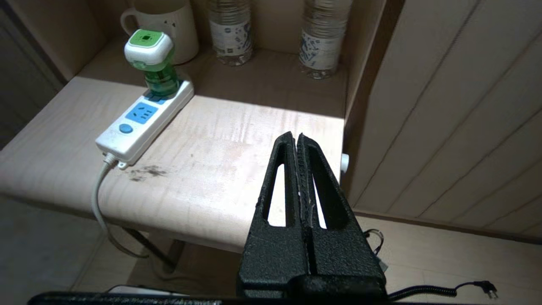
Tell me how far into the scene the long white power strip @ column 144, row 119 sits, measured from the camera. Tell me briefly.
Maybe 38.7 centimetres.

I want the one farther from the camera, the point at column 254, row 29 or the ribbed white mug @ column 178, row 21. Answer in a sentence.
The point at column 254, row 29 is further.

Has the point at column 481, row 226 got more than 170 centimetres of space between it and the camera? Yes or no?
no

camera to the point at column 432, row 253 distance pls
Answer in a sentence.
It's about 104.4 centimetres away.

Not the pixel distance, the real one: how far is the ribbed white mug @ column 178, row 21 from the long white power strip @ column 144, row 119? Tell me briefly.
About 16.5 centimetres.

